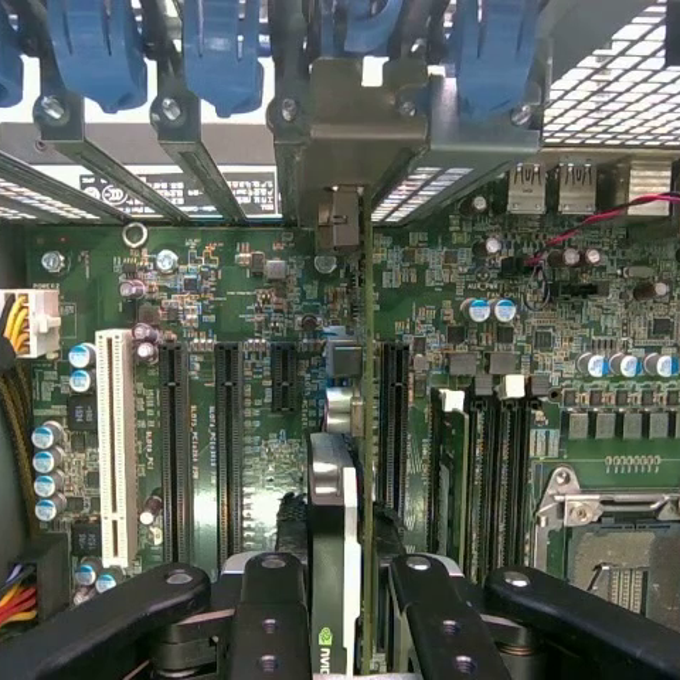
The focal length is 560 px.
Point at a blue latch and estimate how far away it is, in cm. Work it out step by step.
Position in the image: (95, 48)
Opposite edges: (57, 62), (140, 43)
Size in the image = sqrt((140 - 57)**2 + (62 - 43)**2) = 85 px
Actual size ~ 1.3 cm
Depth = focal length * actual size / size in the image = 560 * 1.3 / 85 = 8.6 cm
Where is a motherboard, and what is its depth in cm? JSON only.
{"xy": [238, 282], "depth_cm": 20.7}
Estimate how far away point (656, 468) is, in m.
0.216
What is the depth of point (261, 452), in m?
0.212
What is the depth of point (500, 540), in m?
0.216
